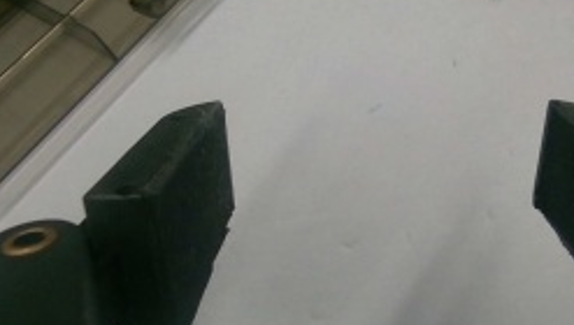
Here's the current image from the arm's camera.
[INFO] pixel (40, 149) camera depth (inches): 8.3
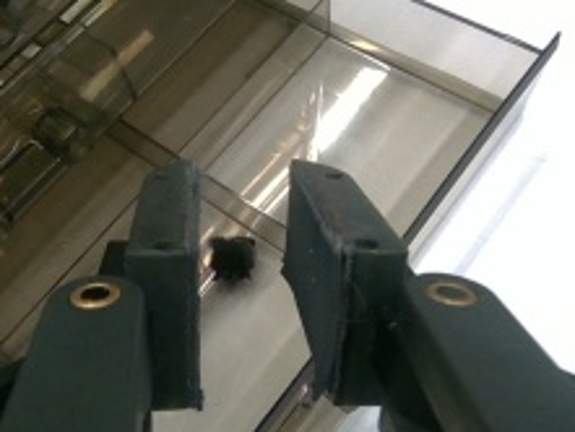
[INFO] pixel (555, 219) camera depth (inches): 6.4
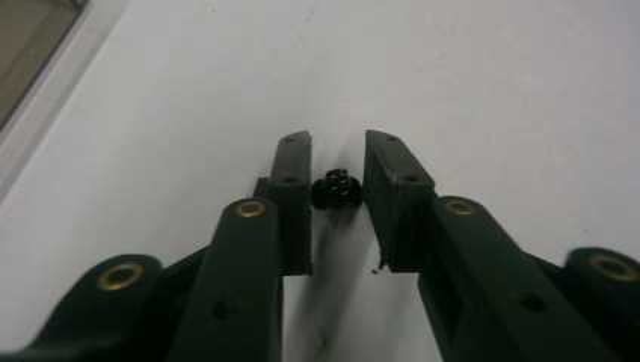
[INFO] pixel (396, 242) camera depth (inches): 3.1
